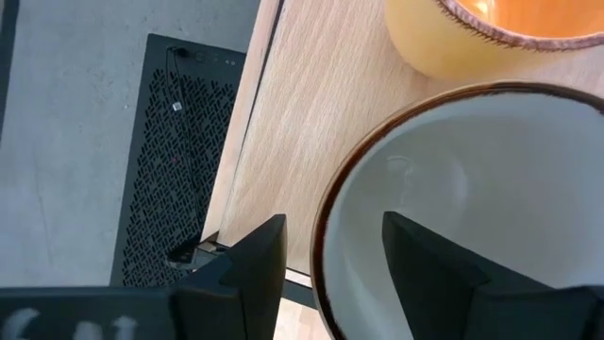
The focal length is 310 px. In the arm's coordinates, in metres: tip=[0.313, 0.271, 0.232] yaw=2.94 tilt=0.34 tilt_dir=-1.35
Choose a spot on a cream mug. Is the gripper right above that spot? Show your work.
Cream mug: at (514, 211)
Where the gripper would land: (333, 226)
Gap right in the picture ≈ 0.076 m
Gap up in the picture ≈ 0.002 m
Picture right, in the arm's axes = (cos(yaw), sin(yaw)) = (cos(2.94), sin(2.94)) = (-0.980, 0.200)
Picture up, in the arm's axes = (-sin(yaw), cos(yaw)) = (-0.200, -0.980)
Move = gap right · picture right + gap up · picture up = 0.076 · (-0.980, 0.200) + 0.002 · (-0.200, -0.980) = (-0.075, 0.013) m
New position = tip + move = (0.313, 0.271) + (-0.075, 0.013) = (0.238, 0.284) m
Distance to move = √((-0.075)² + 0.013²) = 0.076 m
Lined up (within 0.02 m)? 0.076 ≥ 0.02, so no
